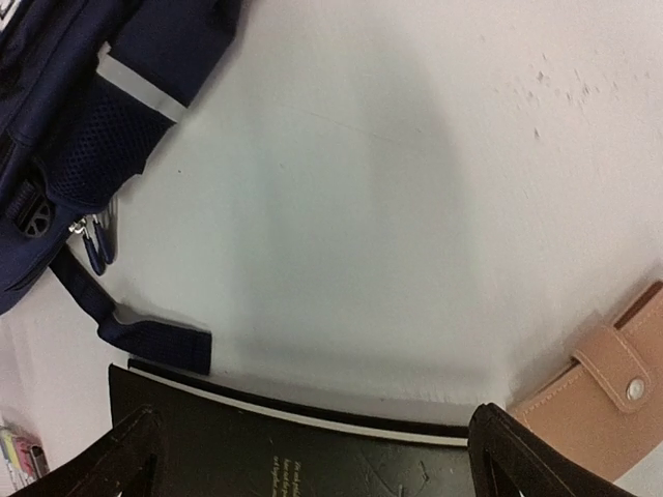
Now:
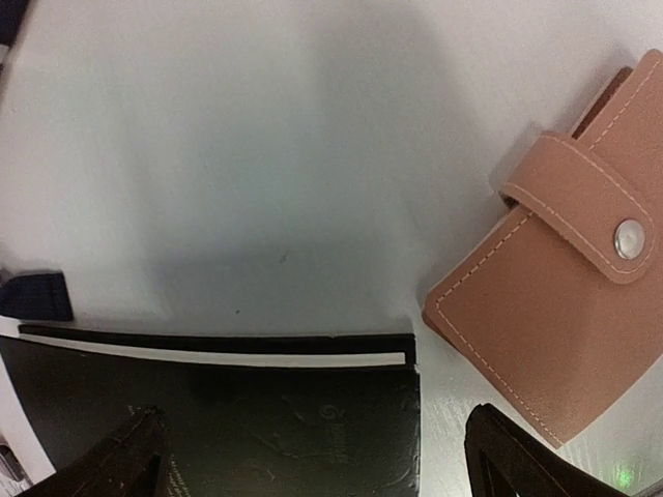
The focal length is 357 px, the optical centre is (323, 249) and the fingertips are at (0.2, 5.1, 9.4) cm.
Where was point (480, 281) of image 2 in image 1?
[551, 404]
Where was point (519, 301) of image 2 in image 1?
[569, 418]
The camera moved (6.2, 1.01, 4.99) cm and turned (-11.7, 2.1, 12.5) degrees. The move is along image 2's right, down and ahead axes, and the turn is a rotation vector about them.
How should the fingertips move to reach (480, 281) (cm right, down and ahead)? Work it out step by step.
In image 1: (551, 404)
Lens distortion: too large to triangulate
Estimated depth ≈ 8.4 cm
Right of the camera ≈ 3.9 cm
Down from the camera ≈ 0.8 cm
From the fingertips = (right, down, depth) - fingertips = (3.9, 0.8, 8.4) - (0.2, 5.1, 9.4) = (3.7, -4.3, -1.0) cm
Between the fingers? no
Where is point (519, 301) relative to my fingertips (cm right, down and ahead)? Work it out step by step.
In image 1: (569, 418)
Lens distortion: too large to triangulate
Estimated depth ≈ 8.1 cm
Right of the camera ≈ 5.0 cm
Down from the camera ≈ 1.3 cm
From the fingertips = (right, down, depth) - fingertips = (5.0, 1.3, 8.1) - (0.2, 5.1, 9.4) = (4.8, -3.8, -1.3) cm
Between the fingers? no
